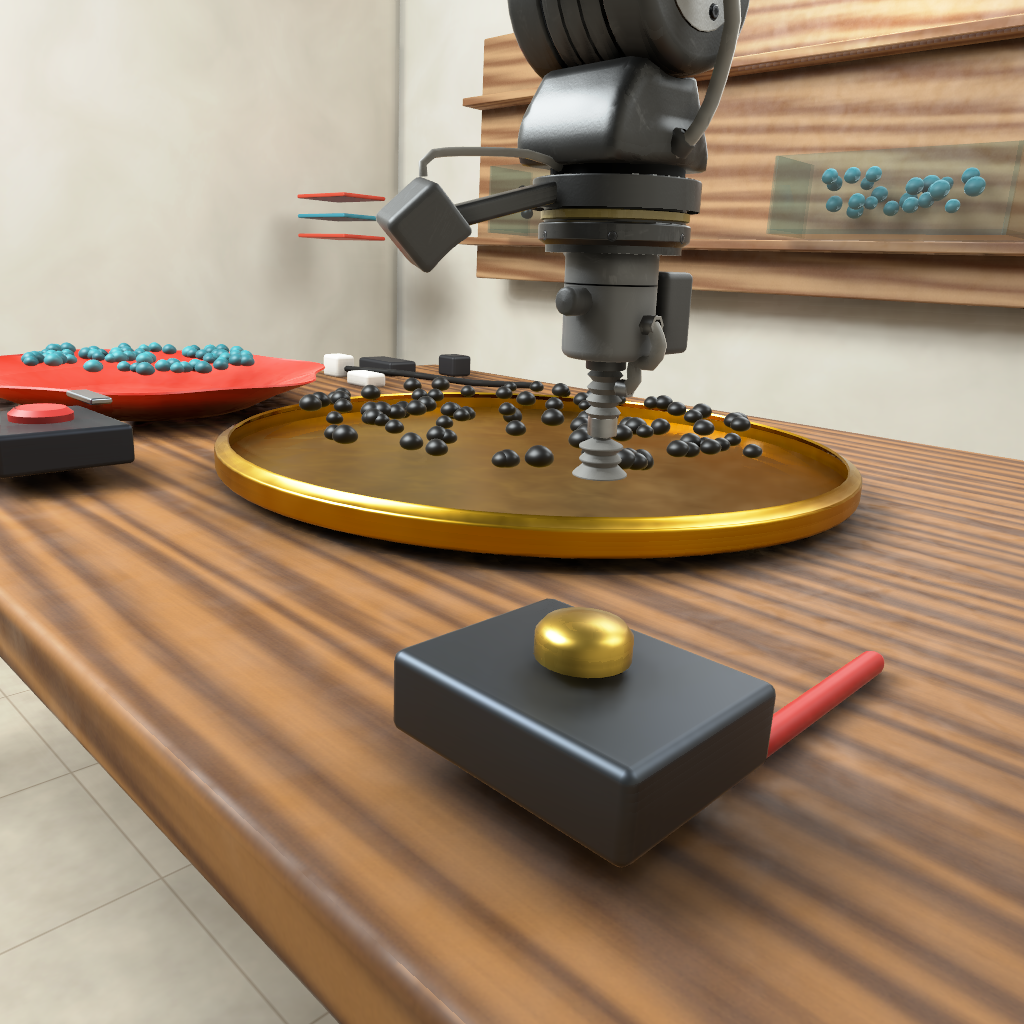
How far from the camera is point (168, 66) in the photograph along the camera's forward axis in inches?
98.53

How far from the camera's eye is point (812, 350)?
7.086ft

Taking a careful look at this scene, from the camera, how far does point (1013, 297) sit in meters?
1.699

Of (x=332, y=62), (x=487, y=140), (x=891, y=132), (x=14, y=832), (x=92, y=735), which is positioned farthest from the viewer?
(x=332, y=62)

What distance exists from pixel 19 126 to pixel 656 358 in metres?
2.558

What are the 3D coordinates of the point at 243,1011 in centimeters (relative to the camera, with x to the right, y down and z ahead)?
(-36.1, 67.1, 113.4)

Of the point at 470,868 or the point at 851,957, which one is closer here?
the point at 851,957

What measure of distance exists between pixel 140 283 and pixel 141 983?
2054mm

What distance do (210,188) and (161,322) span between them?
453 millimetres

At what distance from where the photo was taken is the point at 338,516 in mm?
770

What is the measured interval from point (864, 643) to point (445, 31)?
2.881 m

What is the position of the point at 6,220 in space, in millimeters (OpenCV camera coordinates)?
(-1375, -793, 2296)

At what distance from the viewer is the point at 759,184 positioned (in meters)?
2.031

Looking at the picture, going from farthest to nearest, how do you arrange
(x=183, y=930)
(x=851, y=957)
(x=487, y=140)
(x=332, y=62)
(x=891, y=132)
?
(x=332, y=62)
(x=487, y=140)
(x=891, y=132)
(x=183, y=930)
(x=851, y=957)

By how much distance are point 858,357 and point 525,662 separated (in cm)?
192.6

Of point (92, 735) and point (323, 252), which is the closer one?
point (92, 735)

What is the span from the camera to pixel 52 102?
7.584 ft

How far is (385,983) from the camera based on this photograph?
0.318 metres

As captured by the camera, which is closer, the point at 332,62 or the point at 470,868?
the point at 470,868

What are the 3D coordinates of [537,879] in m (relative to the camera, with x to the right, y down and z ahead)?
(0.011, 0.158, 0.363)

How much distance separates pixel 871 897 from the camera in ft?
1.189

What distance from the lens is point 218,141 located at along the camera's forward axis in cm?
265.6

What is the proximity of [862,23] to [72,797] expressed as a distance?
2.236 m
